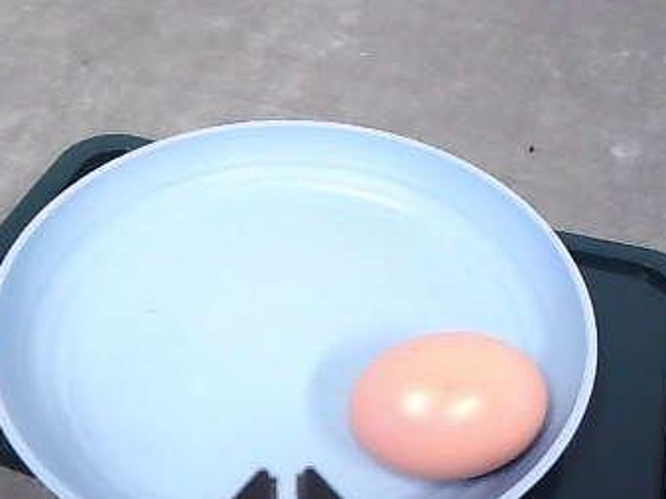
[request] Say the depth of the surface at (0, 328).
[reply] 281mm
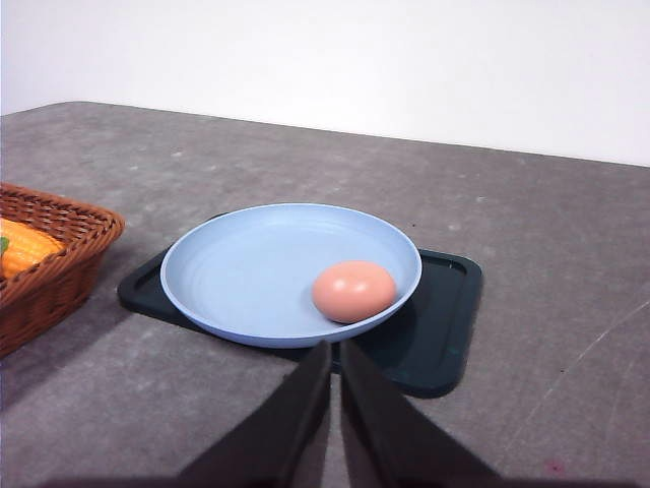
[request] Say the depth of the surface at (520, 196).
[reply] 538mm
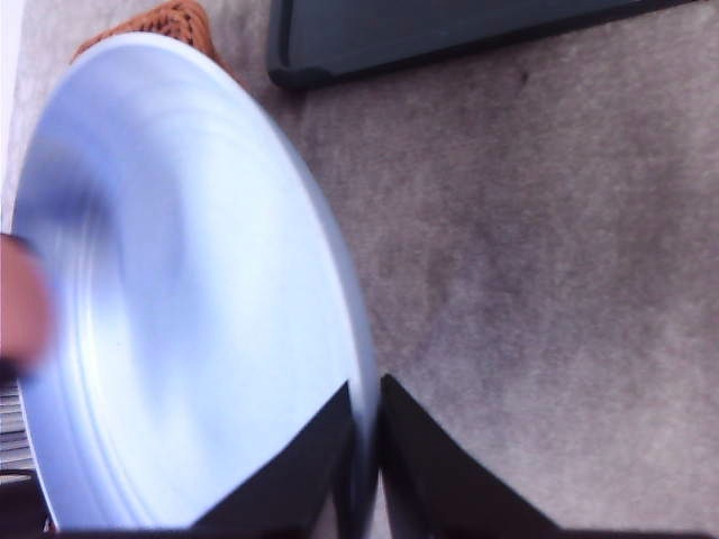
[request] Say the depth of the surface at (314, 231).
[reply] 94mm
